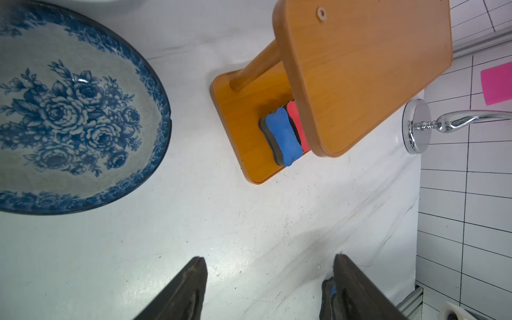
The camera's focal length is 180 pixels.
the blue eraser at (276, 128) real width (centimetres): 3.7
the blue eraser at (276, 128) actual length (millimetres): 68
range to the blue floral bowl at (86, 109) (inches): 5.9
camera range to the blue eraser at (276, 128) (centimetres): 22.8
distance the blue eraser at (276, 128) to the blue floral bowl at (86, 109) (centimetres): 18.2
